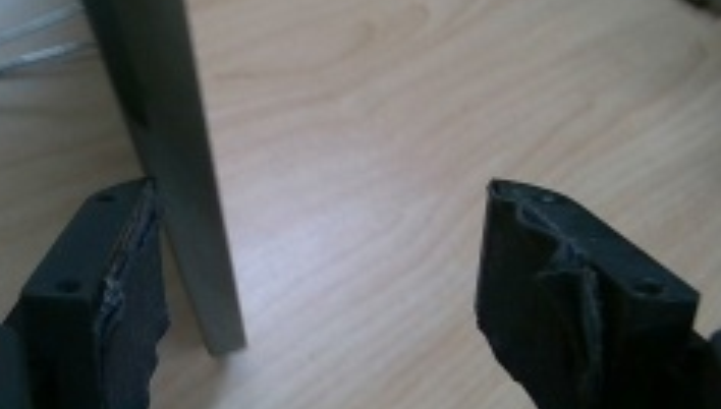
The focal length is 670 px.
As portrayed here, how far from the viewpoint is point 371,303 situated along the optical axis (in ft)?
0.846

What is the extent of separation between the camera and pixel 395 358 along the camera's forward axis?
249 mm

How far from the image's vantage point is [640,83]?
413 mm

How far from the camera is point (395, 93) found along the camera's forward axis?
1.075 feet

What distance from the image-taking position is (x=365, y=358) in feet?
0.800

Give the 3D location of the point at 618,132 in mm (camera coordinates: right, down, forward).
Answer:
(135, -38, 379)

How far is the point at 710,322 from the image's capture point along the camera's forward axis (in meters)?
0.326

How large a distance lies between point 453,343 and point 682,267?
140mm

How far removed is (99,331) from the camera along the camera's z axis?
2.77 inches

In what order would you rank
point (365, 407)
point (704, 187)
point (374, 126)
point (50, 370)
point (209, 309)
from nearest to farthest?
point (50, 370), point (209, 309), point (365, 407), point (374, 126), point (704, 187)

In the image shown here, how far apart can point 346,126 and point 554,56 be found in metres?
0.154

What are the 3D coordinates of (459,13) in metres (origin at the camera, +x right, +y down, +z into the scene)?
(0.053, -0.106, 0.384)

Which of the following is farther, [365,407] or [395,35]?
[395,35]

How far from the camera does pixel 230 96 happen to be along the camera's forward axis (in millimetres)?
286

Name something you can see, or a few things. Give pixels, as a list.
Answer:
- thin wire stand [25, 44]

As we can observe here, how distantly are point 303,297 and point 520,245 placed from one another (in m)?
0.159

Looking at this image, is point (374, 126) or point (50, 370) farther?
point (374, 126)
